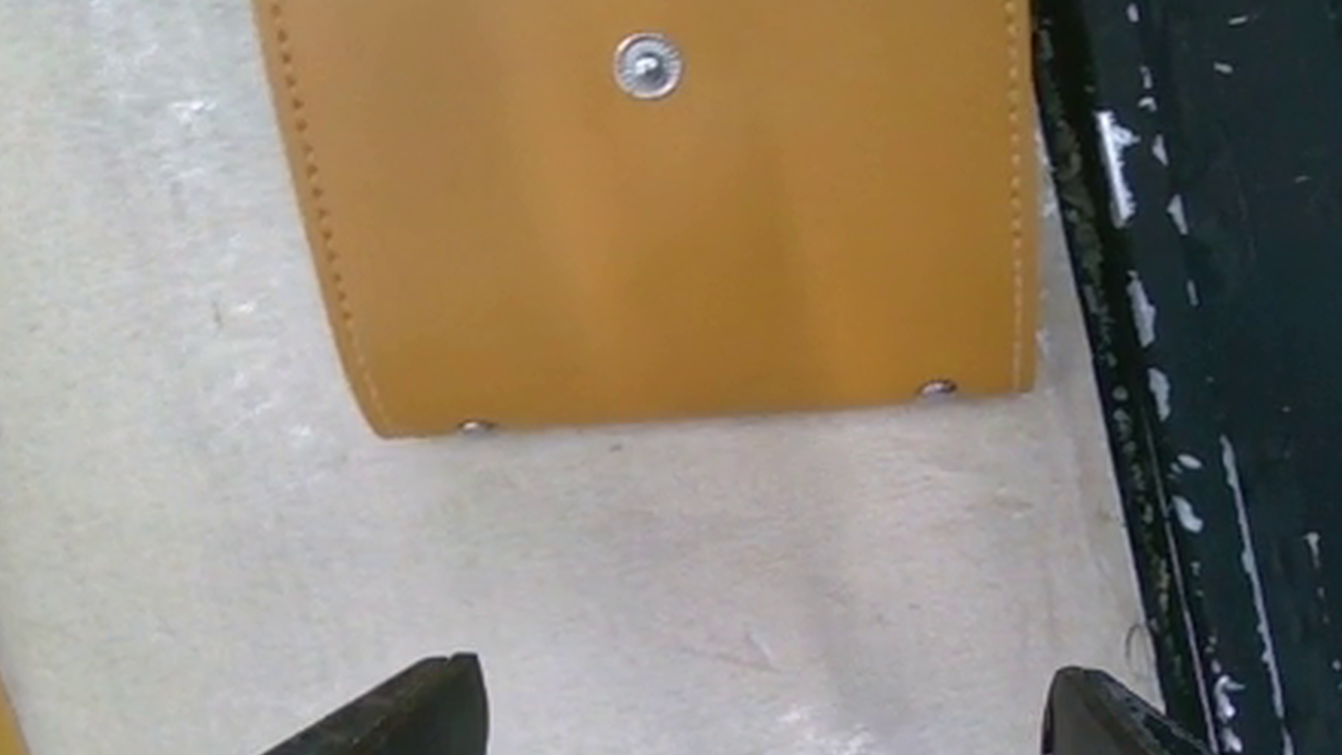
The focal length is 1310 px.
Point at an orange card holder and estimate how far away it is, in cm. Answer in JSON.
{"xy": [646, 74], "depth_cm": 17.7}
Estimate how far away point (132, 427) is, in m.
0.218
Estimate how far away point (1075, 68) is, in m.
0.203
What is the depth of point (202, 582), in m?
0.222
